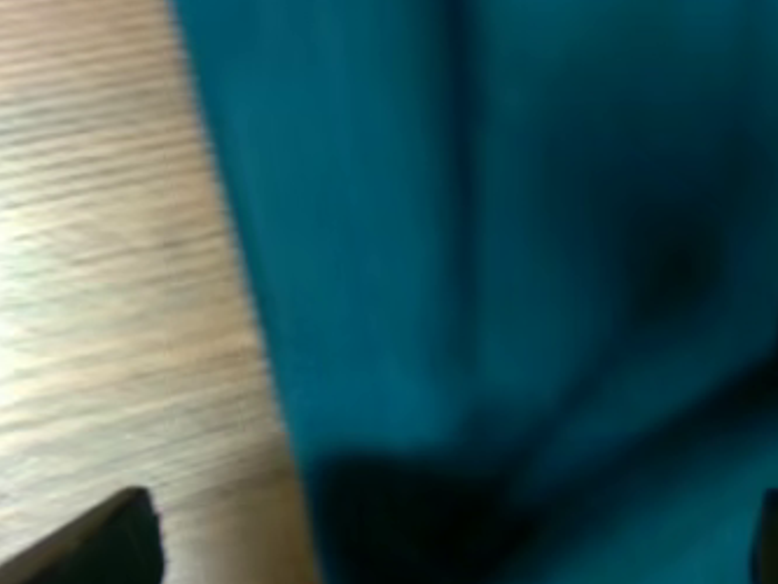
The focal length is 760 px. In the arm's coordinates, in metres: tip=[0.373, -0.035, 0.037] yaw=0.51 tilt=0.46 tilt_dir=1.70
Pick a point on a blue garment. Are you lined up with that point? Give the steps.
Blue garment: at (709, 115)
Going straight down, the gripper lands at: (409, 426)
Offset right in the picture ~ 0.061 m
Offset up in the picture ~ 0.061 m
Picture right, in the arm's axes = (cos(yaw), sin(yaw)) = (cos(0.51), sin(0.51)) = (0.873, 0.488)
Picture up, in the arm's axes = (-sin(yaw), cos(yaw)) = (-0.488, 0.873)
Move = offset right * picture right + offset up * picture up = 0.061 * (0.873, 0.488) + 0.061 * (-0.488, 0.873) = (0.023, 0.083) m
Goal = tip + move = (0.373, -0.035) + (0.023, 0.083) = (0.396, 0.048) m
Distance to move = sqrt(0.023**2 + 0.083**2) = 0.086 m
Lined up (within 0.02 m)? 0.086 >= 0.02, so no
